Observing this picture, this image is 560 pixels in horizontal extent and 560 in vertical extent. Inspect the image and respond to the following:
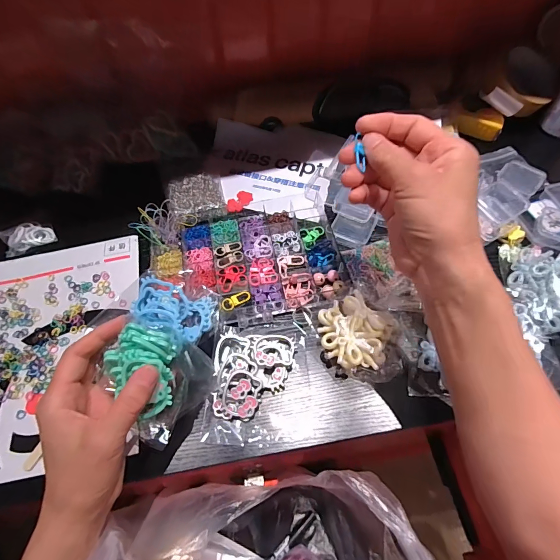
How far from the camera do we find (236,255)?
0.40m

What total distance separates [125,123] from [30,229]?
187 mm

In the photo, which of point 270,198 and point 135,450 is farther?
point 270,198

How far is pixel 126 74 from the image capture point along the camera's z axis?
0.46m

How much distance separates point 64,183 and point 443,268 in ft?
1.55

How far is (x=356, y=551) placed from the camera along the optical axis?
40.3cm

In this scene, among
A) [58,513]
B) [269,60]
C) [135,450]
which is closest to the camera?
[58,513]

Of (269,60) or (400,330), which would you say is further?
(269,60)

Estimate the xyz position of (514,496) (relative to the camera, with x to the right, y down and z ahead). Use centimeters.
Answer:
(15.5, 14.3, 23.3)

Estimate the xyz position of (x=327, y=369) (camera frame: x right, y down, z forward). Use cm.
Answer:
(4.6, 8.6, 33.7)

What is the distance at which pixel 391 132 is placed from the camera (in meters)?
0.27

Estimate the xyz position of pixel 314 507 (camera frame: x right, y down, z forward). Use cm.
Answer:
(4.5, 30.0, 46.1)

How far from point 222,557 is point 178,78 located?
0.62 m

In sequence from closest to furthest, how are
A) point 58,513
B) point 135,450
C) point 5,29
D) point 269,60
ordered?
point 58,513
point 135,450
point 5,29
point 269,60

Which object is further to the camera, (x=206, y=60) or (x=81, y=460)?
(x=206, y=60)

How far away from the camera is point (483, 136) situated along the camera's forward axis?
18.56 inches

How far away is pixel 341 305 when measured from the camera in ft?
1.12

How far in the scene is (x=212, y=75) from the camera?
479 mm

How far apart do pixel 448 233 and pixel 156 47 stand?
0.44m

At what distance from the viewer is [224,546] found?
1.462 ft

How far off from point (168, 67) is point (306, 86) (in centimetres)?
19.1

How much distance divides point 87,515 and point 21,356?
0.19 m

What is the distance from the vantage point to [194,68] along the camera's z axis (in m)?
0.47
